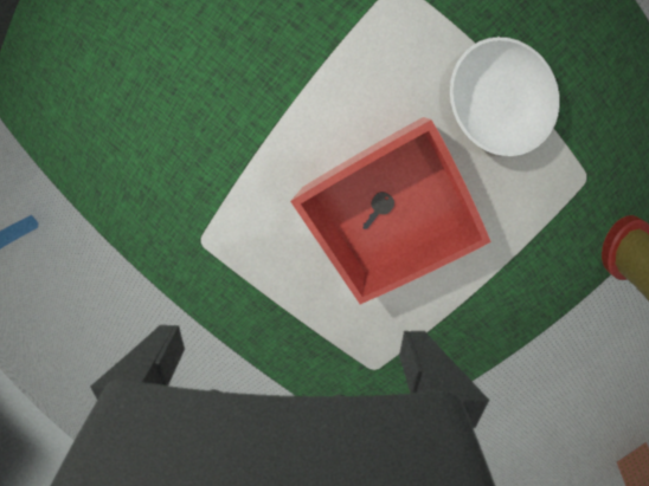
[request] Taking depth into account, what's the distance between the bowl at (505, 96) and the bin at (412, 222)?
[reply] 17.9 cm
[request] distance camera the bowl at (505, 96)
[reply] 30.4 cm
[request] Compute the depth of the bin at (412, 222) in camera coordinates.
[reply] 38.0 cm
